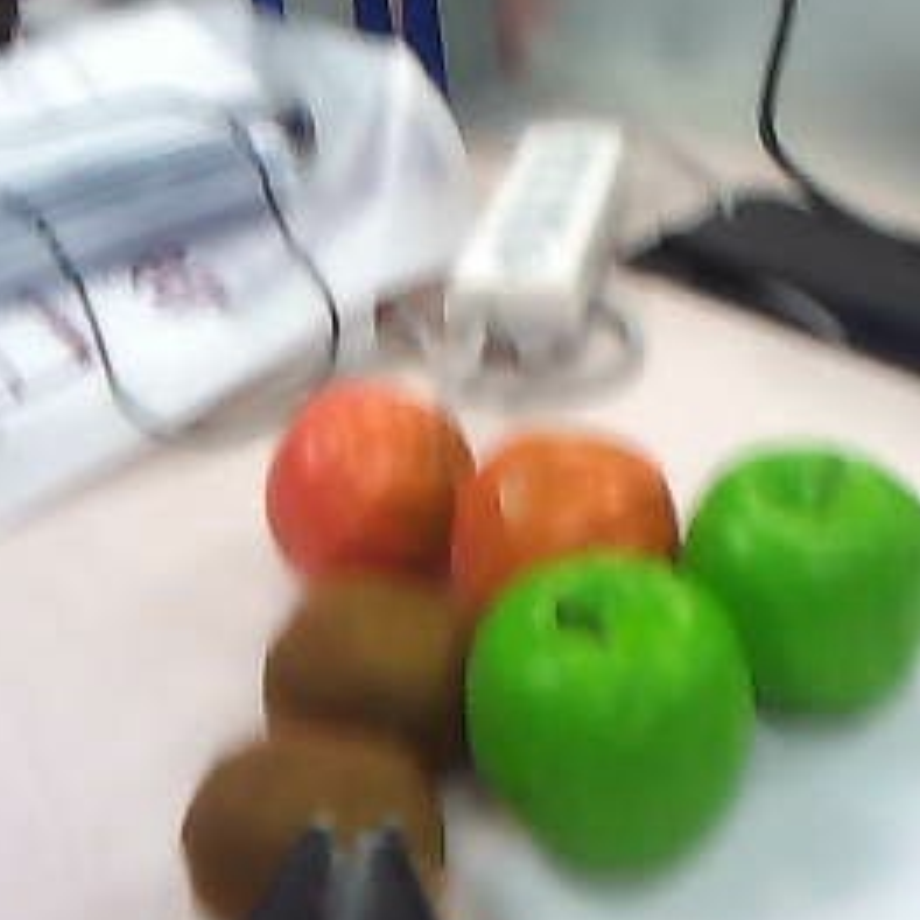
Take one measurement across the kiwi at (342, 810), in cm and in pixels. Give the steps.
Real size ≈ 6.7 cm
Endpoints: (182, 839), (433, 794)
Size in pixels = √((433 − 182)² + (839 − 794)²) = 255 px
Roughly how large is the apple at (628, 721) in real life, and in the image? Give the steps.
Real size ≈ 8.2 cm
Endpoints: (508, 590), (716, 817)
Size in pixels = √((716 − 508)² + (817 − 590)²) = 308 px
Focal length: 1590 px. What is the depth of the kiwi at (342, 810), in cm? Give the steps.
Depth = focal length × real size ÷ size in pixels = 1590 × 6.7 ÷ 255 = 41.8 cm
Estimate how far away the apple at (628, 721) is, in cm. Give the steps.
Depth = focal length × real size ÷ size in pixels = 1590 × 8.2 ÷ 308 = 42.3 cm
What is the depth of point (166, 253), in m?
0.777
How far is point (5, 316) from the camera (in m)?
0.739
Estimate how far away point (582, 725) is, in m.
0.418
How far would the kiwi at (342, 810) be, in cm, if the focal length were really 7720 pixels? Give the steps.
Depth = focal length × real size ÷ size in pixels = 7720 × 6.7 ÷ 255 = 202.8 cm
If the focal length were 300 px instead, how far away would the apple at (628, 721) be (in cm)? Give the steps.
Depth = focal length × real size ÷ size in pixels = 300 × 8.2 ÷ 308 = 8.0 cm
